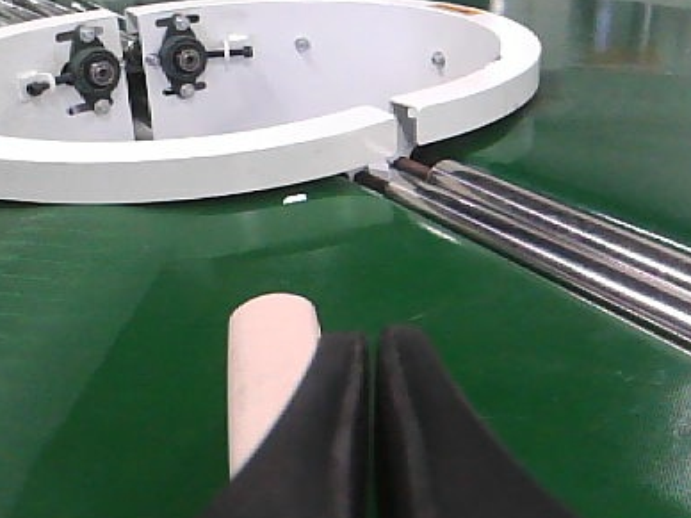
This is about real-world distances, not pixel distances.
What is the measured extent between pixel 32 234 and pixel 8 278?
0.060 meters

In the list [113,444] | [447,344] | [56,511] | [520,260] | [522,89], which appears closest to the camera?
[56,511]

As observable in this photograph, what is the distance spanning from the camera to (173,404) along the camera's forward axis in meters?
0.424

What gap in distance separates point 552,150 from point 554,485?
40.1 centimetres

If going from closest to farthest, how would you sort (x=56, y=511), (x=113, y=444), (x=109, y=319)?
(x=56, y=511), (x=113, y=444), (x=109, y=319)

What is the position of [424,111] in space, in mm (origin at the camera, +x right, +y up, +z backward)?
(63, 117, -689)

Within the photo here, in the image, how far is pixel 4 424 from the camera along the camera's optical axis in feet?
1.370

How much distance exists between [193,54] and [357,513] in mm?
1069

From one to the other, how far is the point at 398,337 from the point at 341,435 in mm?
28

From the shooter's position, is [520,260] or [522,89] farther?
[522,89]

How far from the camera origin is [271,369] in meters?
0.344

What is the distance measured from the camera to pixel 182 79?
3.676 feet

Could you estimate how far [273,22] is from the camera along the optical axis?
1.135 meters

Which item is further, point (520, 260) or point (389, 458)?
point (520, 260)

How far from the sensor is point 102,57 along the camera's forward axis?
103.9cm

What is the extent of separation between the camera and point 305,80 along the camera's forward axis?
1149 millimetres

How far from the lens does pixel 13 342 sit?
0.478 m

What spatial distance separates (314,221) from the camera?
1.961ft

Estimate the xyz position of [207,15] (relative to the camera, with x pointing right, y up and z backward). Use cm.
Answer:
(-17.8, 31.5, -111.9)

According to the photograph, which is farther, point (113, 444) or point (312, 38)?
point (312, 38)

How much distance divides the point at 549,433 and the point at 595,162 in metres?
0.345

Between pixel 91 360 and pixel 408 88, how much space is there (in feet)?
2.363

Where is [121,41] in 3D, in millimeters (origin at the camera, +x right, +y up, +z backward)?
(-274, 267, -1072)
